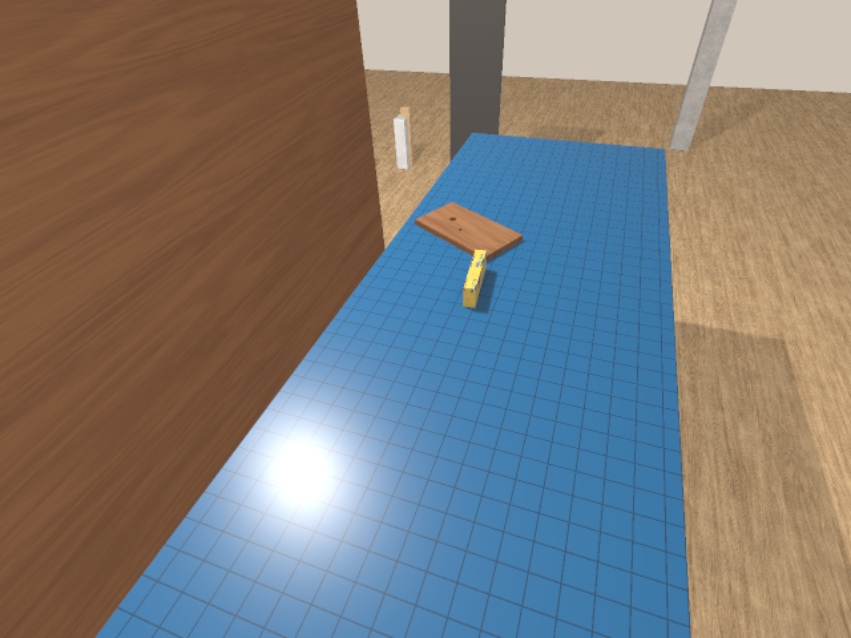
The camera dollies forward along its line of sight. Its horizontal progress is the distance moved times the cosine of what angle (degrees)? 41
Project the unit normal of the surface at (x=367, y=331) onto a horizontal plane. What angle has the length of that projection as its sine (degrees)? 0
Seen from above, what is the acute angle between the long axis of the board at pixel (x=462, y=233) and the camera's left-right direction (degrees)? 48
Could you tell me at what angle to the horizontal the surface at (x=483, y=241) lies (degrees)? 0
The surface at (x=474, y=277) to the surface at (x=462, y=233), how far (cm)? 20.3
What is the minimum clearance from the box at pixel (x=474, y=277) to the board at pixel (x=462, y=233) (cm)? 2.1
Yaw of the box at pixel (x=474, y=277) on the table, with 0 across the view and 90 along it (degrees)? 76
